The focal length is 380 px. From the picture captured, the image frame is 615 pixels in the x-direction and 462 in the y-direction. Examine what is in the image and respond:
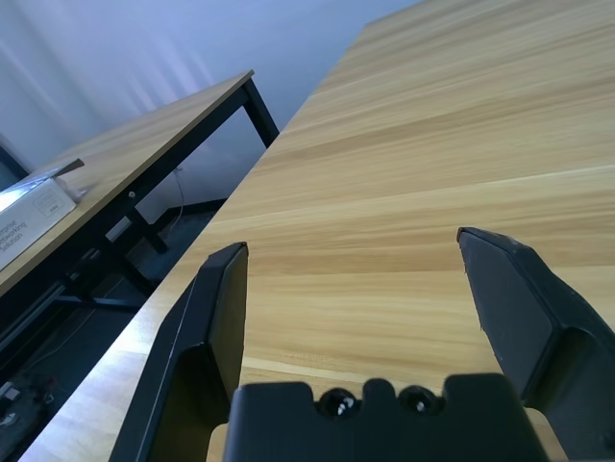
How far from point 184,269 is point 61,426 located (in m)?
0.155

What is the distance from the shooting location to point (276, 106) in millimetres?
1556

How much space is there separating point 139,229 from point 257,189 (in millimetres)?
1897

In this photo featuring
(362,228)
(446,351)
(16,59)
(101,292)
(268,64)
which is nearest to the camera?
(446,351)

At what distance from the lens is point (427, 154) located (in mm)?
343

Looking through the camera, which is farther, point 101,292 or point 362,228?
point 101,292

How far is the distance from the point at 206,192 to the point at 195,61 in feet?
2.489

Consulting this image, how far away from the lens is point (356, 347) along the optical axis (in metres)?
0.208

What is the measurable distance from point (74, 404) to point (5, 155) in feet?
7.169

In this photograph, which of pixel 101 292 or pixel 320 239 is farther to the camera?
pixel 101 292

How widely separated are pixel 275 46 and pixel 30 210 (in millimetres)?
974

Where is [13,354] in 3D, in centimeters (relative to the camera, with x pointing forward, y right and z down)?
(193.7, -151.8, 62.8)

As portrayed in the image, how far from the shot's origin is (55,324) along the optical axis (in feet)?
6.884

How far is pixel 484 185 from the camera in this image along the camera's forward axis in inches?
10.89

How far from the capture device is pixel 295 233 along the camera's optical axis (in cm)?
33.2

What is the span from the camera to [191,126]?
1.017 m

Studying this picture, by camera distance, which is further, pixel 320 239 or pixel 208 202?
pixel 208 202

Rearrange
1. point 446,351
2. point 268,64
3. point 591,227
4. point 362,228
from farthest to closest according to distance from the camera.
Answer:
point 268,64
point 362,228
point 591,227
point 446,351

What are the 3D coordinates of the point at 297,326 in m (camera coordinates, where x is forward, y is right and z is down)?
(0.242, -0.007, 0.060)

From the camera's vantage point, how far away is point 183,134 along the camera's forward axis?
0.994 meters

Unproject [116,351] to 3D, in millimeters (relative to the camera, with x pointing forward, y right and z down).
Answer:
(307, -156, 97)

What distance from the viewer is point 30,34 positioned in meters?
1.807

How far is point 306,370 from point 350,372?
0.027 m
